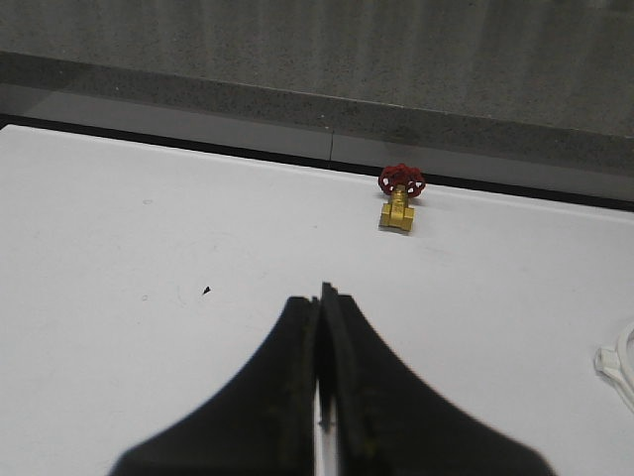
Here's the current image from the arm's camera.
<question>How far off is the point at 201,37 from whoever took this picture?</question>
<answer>Around 666 mm.</answer>
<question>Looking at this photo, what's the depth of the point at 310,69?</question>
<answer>About 605 mm.</answer>
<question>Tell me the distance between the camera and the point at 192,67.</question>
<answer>580 mm.</answer>
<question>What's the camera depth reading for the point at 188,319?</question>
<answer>The point at 188,319 sits about 406 mm away.</answer>
